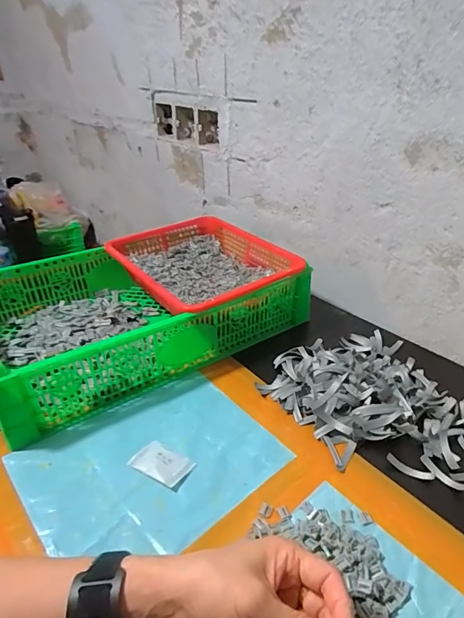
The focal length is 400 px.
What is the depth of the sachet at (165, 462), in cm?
43.9
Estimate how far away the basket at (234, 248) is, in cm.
69.5
